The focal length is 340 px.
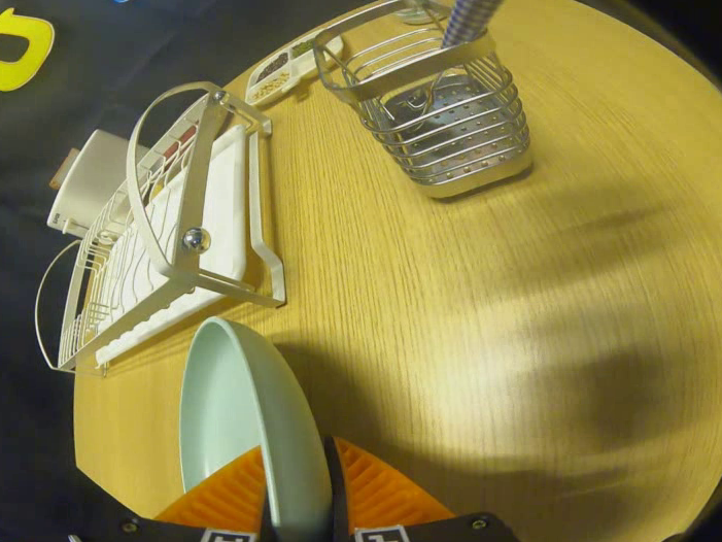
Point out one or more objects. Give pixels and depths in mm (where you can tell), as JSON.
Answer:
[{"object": "wooden table", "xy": [566, 286], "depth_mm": 128}, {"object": "white box", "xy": [88, 183], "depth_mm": 390}, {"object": "metal wire basket", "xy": [453, 122]}, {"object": "white wire dish rack", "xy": [165, 235]}, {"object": "pale green plate", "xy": [242, 420]}]

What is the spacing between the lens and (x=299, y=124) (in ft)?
1.009

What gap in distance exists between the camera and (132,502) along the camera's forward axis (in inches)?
9.34

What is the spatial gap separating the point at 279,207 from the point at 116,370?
364 mm

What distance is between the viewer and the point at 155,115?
1.948 feet

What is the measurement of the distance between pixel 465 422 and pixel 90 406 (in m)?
0.637

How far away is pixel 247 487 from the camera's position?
0.082m

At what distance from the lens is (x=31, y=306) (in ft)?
1.953

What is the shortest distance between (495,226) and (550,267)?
37mm

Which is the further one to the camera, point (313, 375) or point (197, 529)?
point (313, 375)

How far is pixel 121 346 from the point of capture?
0.329m

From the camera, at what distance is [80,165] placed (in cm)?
38.5

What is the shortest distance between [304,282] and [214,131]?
0.563 feet

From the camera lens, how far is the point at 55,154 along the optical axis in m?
0.543

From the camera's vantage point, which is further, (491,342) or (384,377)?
(384,377)

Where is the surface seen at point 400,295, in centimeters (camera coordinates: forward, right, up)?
(17.5, 2.1, -1.4)

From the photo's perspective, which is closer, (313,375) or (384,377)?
(384,377)

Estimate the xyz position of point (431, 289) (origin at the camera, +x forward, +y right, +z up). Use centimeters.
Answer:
(16.6, 3.5, -1.0)
